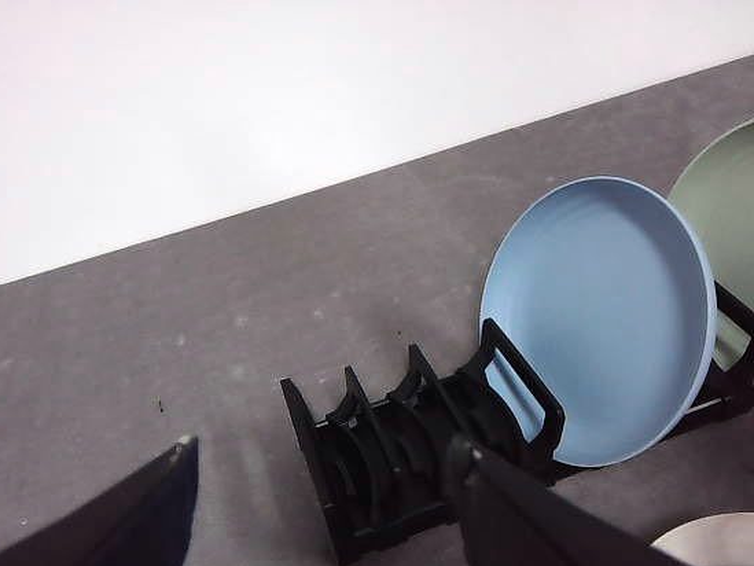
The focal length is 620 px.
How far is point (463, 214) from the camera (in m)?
0.735
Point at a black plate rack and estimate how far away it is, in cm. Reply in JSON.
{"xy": [356, 481], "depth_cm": 47.8}
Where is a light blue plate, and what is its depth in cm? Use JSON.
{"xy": [599, 285], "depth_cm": 45.8}
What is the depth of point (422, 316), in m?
0.625
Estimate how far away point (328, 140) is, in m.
0.786
